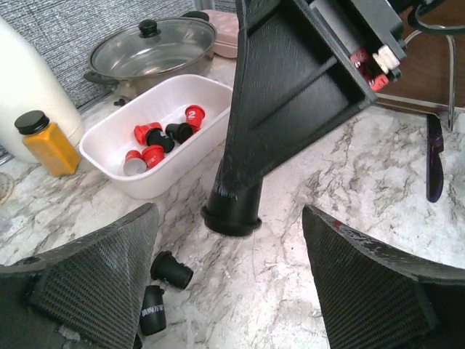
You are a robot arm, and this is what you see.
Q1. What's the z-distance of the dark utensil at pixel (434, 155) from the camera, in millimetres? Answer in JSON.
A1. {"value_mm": 415}

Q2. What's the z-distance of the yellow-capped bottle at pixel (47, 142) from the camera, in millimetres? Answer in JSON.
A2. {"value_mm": 419}

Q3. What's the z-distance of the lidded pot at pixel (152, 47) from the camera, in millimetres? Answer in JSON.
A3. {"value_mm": 649}

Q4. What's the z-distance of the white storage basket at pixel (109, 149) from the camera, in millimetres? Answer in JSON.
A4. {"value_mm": 476}

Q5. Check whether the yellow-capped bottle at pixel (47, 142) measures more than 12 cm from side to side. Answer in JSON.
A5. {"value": false}

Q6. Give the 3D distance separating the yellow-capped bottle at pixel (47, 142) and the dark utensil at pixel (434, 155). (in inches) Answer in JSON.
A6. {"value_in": 22.5}

